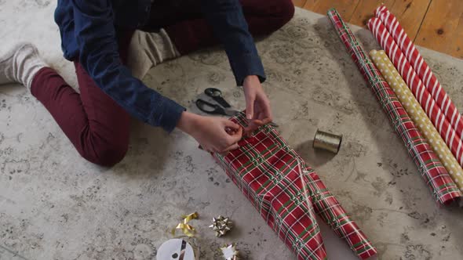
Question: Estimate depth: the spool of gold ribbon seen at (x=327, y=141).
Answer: 1.68 meters

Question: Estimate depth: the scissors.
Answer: 1.75 meters

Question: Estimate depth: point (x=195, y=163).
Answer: 1.70 meters

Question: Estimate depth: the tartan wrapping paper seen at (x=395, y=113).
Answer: 1.72 meters

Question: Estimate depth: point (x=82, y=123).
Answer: 1.69 meters

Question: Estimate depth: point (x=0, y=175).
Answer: 1.70 meters

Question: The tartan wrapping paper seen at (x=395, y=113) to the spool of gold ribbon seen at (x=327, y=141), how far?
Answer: 0.20 meters

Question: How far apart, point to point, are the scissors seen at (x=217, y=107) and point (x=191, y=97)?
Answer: 0.10 meters

